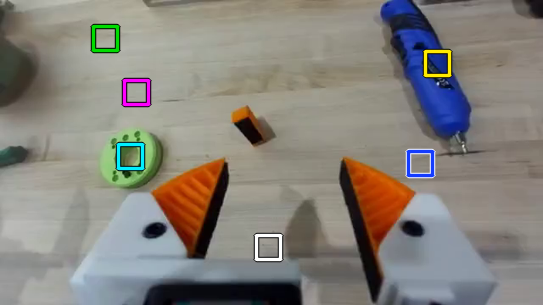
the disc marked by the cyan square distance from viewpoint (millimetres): 461
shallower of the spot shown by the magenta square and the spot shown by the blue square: spot shown by the blue square
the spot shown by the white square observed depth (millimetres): 383
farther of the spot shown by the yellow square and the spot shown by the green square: spot shown by the green square
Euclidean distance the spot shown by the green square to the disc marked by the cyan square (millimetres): 242
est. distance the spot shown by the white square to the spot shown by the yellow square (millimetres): 302
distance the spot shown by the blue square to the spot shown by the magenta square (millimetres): 432
